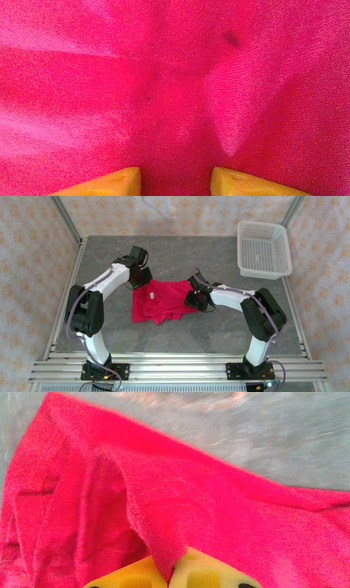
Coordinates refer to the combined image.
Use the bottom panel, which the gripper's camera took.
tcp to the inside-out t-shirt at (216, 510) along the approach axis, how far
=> ~0.078 m.
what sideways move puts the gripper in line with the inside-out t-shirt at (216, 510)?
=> Right by 0.036 m.
